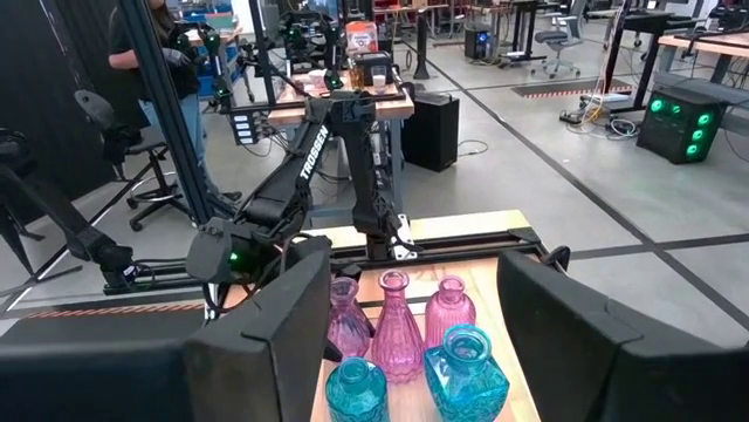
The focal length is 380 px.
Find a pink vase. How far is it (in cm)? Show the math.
Pixel: (451, 310)
Endpoints: (426, 311), (475, 311)
Span in pixels = 475 − 426 = 49 px
Real span ≈ 6.3 cm
Depth = focal length × real span ÷ span in pixels = 380 × 6.3 ÷ 49 = 48.9 cm
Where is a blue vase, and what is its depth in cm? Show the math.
Pixel: (466, 380)
Endpoints: (430, 393), (495, 363)
Span in pixels = √((495 − 430)² + (393 − 363)²) = 72 px
Real span ≈ 7.4 cm
Depth = focal length × real span ÷ span in pixels = 380 × 7.4 ÷ 72 = 39.1 cm
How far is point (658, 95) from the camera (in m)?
3.109
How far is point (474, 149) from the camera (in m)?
3.459
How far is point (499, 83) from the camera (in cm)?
525.2
